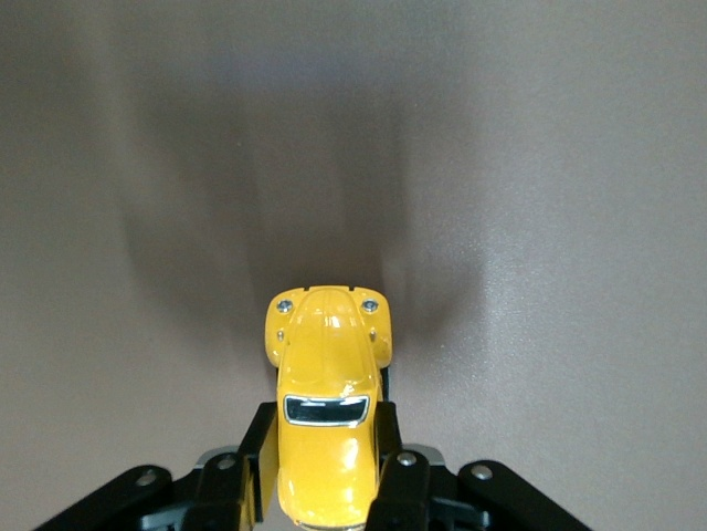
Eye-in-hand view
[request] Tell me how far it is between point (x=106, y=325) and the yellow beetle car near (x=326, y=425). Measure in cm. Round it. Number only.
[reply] 12
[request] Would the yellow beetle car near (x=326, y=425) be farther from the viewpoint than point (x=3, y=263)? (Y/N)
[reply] N
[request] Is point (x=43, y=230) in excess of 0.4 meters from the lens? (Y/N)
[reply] N
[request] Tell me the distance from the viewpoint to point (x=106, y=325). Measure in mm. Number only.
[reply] 186
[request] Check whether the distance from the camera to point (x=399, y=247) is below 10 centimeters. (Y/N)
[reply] N
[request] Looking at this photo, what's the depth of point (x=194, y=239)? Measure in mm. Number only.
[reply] 174
